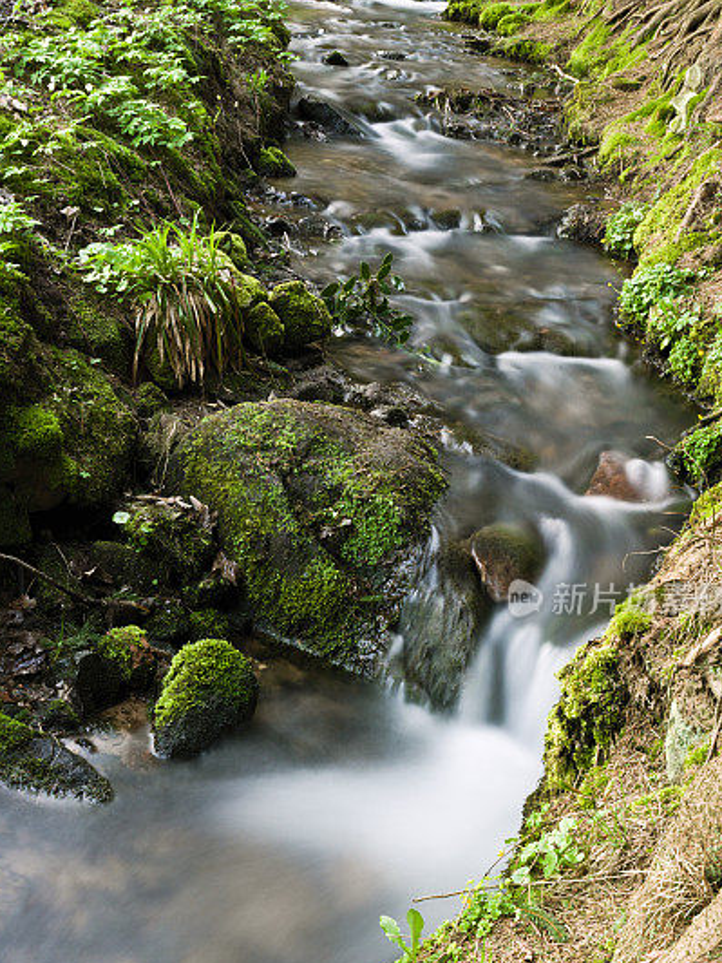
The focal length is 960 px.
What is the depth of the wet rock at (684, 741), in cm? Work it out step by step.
Edge pixels: (680, 709), (667, 781)
Real size ≈ 27.9 cm
Size in the image = sqrt((680 - 667)^2 + (781 - 709)^2) = 73 px
Depth = focal length * real size / size in the image = 960 * 27.9 / 73 = 366.9 cm
